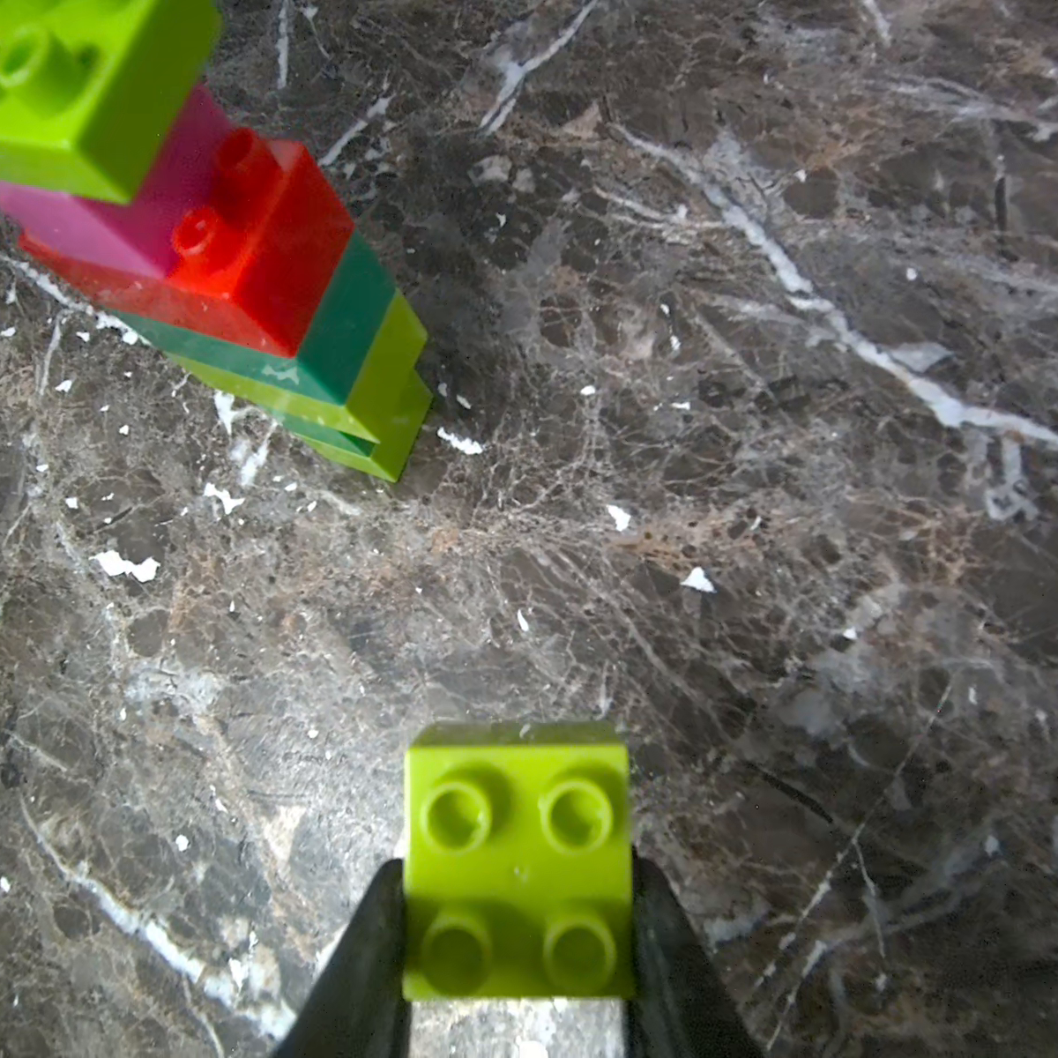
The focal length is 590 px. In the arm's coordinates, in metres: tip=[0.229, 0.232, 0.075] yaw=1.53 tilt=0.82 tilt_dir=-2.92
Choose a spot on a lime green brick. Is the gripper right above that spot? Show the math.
Lime green brick: at (519, 824)
Where the gripper would land: (516, 882)
Gap right in the image ≈ 0.005 m
Gap up in the image ≈ 0.010 m
Image right, in the arm's axes = (cos(yaw), sin(yaw)) = (cos(1.53), sin(1.53)) = (0.041, 0.999)
Image up, in the arm's axes = (-sin(yaw), cos(yaw)) = (-0.999, 0.041)
Move = gap right × image right + gap up × image up = 0.005 × (0.041, 0.999) + 0.010 × (-0.999, 0.041) = (-0.010, 0.005) m
Goal = tip + move = (0.229, 0.232) + (-0.010, 0.005) = (0.219, 0.237) m
Distance to move = √((-0.010)² + 0.005²) = 0.011 m
Lined up (within 0.02 m)? 0.011 < 0.02, so yes
